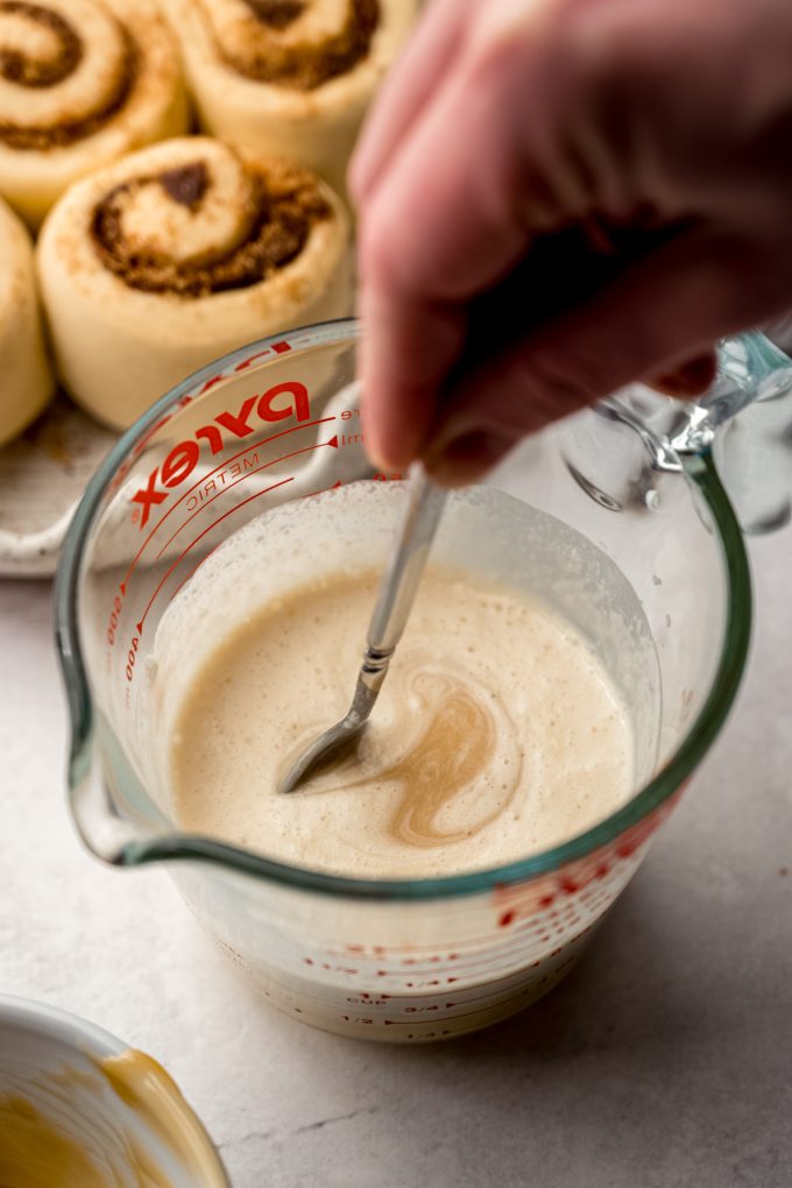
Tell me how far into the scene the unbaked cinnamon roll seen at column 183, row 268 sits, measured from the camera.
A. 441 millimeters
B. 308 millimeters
A.
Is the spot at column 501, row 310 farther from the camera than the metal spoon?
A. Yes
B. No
B.
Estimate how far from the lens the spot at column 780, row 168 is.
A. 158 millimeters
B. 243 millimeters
B.
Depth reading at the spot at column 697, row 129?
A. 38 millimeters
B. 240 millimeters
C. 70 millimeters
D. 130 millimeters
B.
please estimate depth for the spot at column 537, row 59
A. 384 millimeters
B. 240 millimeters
B.
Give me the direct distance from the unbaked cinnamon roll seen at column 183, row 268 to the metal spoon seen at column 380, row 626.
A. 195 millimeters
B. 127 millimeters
B.
